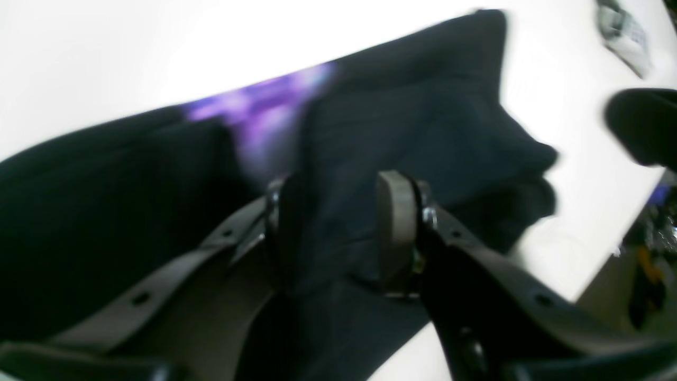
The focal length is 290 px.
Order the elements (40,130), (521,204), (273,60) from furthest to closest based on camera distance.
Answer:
(521,204)
(273,60)
(40,130)

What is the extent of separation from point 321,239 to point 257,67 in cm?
10.3

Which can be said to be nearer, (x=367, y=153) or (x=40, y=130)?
(x=40, y=130)

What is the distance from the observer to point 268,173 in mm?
159

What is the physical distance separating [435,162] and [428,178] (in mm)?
14

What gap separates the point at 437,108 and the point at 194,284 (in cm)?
19.5

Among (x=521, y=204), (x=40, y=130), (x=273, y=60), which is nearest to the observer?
(x=40, y=130)

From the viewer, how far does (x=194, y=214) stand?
145mm

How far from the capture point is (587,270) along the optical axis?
31.2 centimetres

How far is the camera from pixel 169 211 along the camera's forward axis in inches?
5.44

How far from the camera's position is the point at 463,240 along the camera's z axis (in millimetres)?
78

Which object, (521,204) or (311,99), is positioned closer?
(311,99)

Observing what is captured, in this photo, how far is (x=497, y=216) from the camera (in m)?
0.225

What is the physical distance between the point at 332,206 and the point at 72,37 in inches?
5.66

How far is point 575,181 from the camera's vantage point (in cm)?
31.7

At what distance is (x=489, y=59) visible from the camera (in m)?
0.242

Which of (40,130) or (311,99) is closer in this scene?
(40,130)

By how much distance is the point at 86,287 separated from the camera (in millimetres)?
124

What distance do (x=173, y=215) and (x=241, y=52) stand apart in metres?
0.094

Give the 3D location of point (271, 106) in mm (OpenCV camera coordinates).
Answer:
(-40, -48, 157)

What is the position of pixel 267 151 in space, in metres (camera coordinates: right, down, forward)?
(-0.042, -0.023, 0.157)

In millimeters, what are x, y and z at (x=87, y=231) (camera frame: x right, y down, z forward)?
(-112, 16, 123)

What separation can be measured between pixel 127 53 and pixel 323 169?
11.0 centimetres
